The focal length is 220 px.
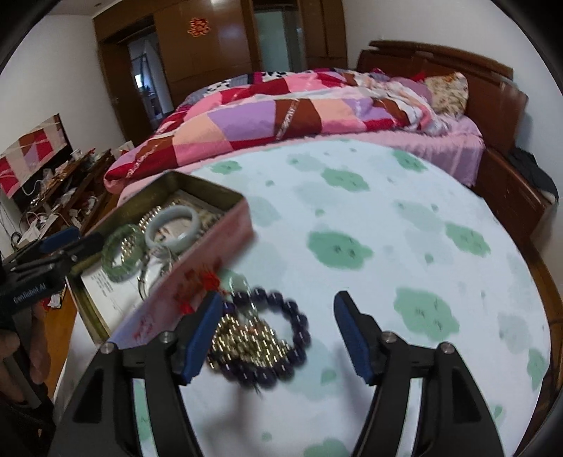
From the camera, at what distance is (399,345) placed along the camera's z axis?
66 mm

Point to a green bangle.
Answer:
(123, 254)

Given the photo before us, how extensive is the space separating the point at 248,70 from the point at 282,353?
10.936 ft

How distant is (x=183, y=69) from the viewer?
6.872ft

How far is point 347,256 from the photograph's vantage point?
199mm

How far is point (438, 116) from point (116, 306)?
138.2 centimetres

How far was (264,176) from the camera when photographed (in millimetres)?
310

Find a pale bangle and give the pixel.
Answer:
(172, 225)

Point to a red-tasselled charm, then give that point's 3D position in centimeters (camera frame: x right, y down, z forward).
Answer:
[210,282], at (-5.3, 3.6, 17.3)

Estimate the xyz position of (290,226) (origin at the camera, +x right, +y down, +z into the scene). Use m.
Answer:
(0.017, -0.014, 0.238)

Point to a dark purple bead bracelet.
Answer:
(299, 337)

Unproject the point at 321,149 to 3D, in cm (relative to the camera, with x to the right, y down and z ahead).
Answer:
(8.1, -15.6, 34.1)

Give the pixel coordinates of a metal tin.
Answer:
[197, 183]

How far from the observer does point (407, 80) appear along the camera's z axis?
2.965 ft

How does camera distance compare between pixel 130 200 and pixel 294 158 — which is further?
pixel 294 158

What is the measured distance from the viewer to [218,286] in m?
0.18

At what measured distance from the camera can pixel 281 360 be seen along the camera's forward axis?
0.14m

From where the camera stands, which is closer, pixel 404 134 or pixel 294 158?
pixel 294 158

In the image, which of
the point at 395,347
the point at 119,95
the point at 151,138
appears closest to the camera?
the point at 395,347

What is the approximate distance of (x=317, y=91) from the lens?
842 millimetres

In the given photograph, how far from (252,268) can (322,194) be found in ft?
0.43

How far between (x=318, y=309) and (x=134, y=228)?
228 mm
